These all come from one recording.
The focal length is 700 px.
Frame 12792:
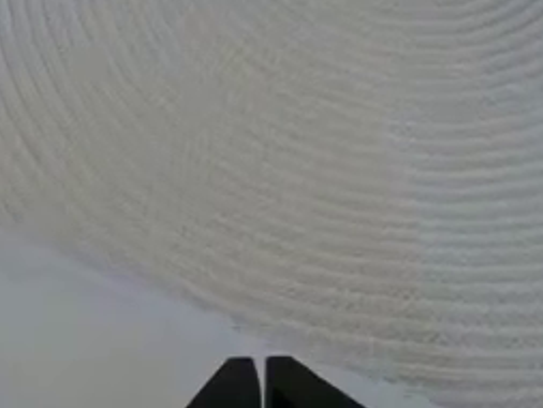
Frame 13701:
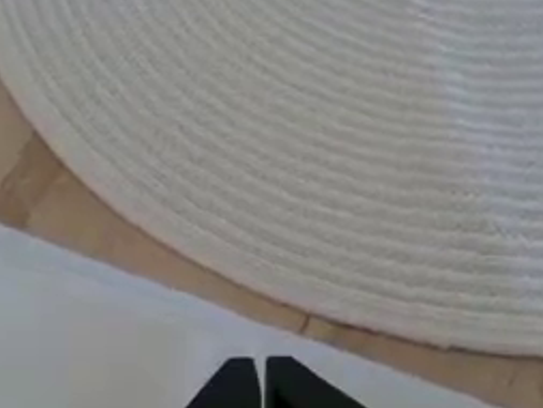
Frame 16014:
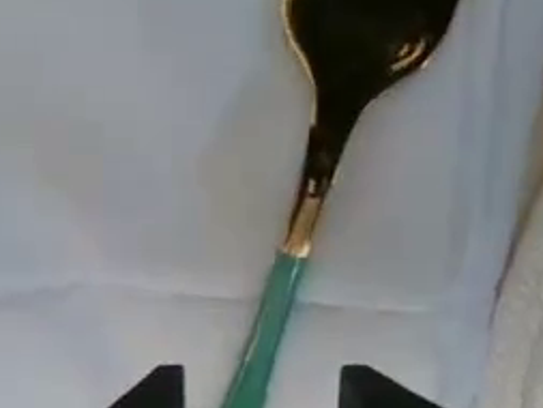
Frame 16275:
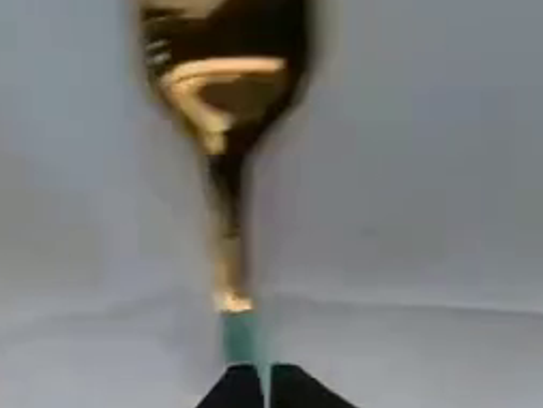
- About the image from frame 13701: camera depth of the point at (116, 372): 18.0 centimeters
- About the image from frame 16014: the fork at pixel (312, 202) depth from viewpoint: 13.0 centimeters
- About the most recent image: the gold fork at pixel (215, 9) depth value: 9.5 centimeters
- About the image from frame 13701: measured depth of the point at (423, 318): 19.3 centimeters
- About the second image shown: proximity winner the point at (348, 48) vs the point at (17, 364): the point at (17, 364)
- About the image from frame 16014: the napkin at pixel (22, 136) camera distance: 13.2 centimeters
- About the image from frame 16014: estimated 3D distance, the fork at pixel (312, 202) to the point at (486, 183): 3.0 centimeters
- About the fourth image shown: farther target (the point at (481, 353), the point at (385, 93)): the point at (481, 353)
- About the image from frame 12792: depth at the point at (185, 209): 20.7 centimeters
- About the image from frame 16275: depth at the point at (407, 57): 10.0 centimeters
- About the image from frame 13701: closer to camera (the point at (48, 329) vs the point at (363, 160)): the point at (48, 329)
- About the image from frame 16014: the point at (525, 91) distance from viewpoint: 11.7 centimeters
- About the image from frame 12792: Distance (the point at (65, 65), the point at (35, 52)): 1.3 centimeters
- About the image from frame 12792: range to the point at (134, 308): 19.1 centimeters
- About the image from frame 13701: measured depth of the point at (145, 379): 18.0 centimeters
